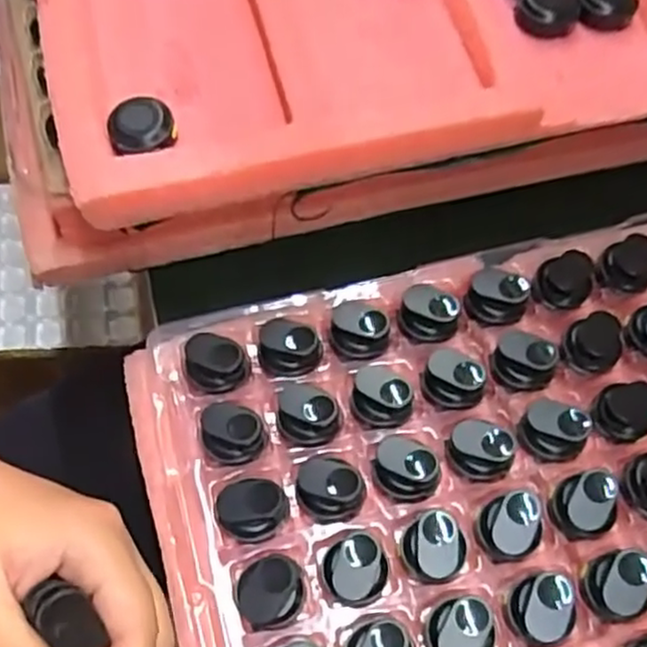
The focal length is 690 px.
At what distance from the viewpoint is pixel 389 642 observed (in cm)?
26.1

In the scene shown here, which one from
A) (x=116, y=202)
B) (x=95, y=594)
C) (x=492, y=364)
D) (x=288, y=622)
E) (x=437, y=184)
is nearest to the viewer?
(x=95, y=594)

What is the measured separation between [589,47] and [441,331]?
162 millimetres

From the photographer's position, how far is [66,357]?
0.652m

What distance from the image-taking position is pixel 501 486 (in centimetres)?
30.9

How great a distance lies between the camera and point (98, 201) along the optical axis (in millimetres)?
304

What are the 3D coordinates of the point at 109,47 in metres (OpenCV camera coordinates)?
(-0.103, -0.130, 0.358)

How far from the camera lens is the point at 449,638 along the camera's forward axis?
263mm

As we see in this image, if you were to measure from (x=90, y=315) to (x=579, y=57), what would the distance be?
2.195ft

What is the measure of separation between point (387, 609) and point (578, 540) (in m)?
0.093

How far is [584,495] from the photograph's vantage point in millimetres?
295

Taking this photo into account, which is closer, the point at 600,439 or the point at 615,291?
the point at 600,439

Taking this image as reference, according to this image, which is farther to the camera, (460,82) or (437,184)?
(437,184)

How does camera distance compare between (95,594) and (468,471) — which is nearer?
(95,594)

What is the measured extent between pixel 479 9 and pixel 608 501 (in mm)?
251

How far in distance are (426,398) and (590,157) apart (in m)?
0.192

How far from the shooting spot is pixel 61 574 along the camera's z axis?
22.7 centimetres

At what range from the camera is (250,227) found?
0.395 m

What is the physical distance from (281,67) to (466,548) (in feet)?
0.784

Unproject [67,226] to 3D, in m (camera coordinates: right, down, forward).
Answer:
(-0.130, -0.047, 0.364)

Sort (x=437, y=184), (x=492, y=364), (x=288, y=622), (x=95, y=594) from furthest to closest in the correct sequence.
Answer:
(x=437, y=184) > (x=492, y=364) > (x=288, y=622) > (x=95, y=594)

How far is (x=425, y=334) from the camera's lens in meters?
0.347

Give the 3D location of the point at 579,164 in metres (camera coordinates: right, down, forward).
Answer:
(0.151, -0.091, 0.423)
